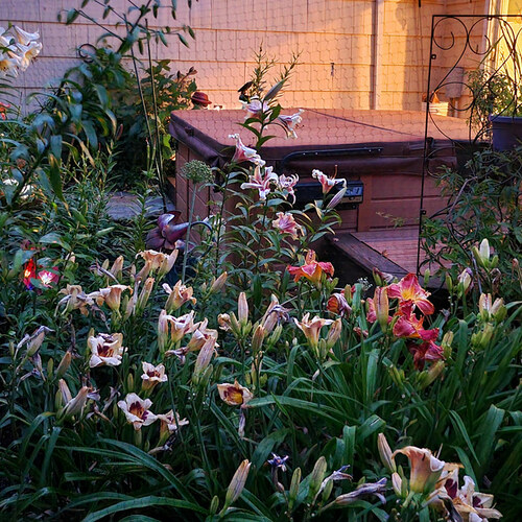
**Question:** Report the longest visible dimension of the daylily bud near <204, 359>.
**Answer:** approx. 0.11 m

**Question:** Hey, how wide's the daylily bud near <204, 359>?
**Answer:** approx. 0.03 m

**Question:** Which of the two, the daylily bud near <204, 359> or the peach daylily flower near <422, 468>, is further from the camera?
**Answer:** the daylily bud

